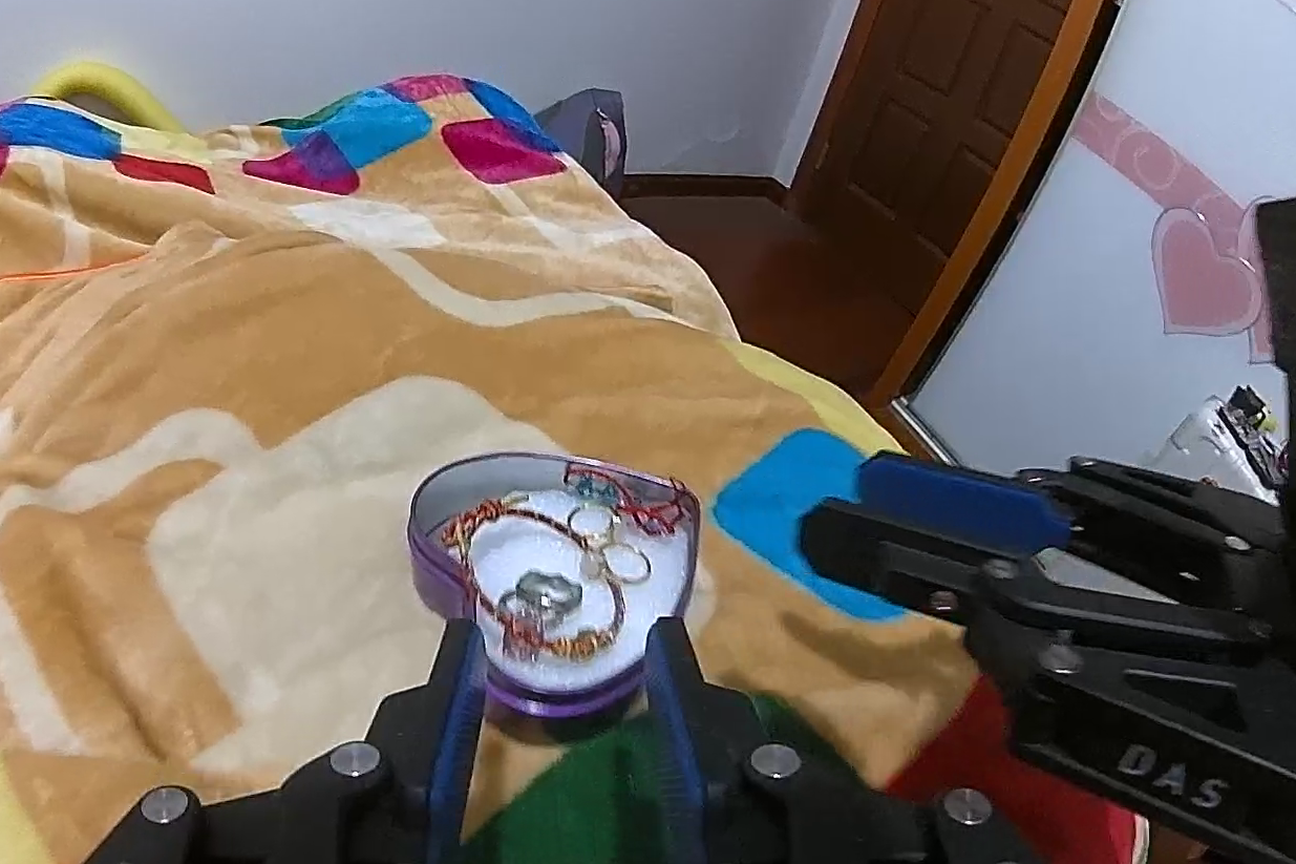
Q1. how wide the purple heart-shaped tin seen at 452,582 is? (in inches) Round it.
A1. 4

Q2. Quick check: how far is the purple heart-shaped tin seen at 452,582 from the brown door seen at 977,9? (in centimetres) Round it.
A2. 198

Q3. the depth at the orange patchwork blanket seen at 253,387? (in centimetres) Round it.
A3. 25

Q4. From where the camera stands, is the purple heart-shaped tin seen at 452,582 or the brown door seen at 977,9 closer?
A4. purple heart-shaped tin

